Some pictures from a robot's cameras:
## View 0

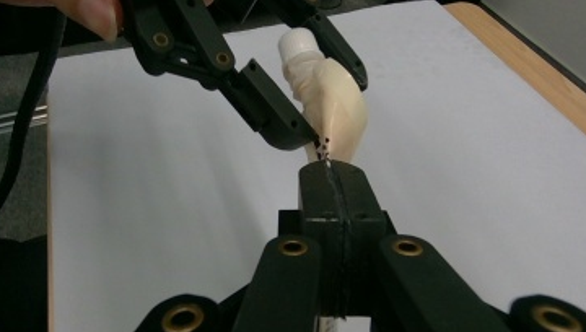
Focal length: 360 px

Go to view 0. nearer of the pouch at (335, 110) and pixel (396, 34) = The pouch at (335, 110).
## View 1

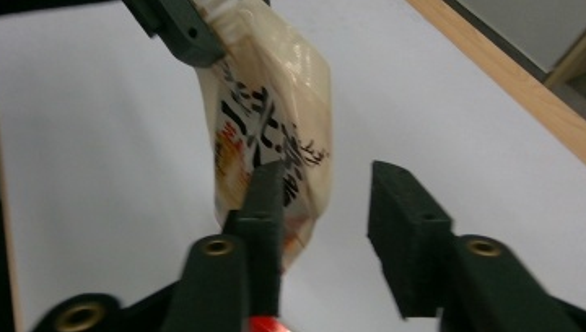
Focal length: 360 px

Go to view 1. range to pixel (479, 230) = 301 mm.
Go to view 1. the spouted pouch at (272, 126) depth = 103 mm.
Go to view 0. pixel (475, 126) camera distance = 361 mm.
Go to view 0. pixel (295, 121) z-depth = 140 mm.
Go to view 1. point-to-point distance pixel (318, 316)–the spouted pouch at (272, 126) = 190 mm.
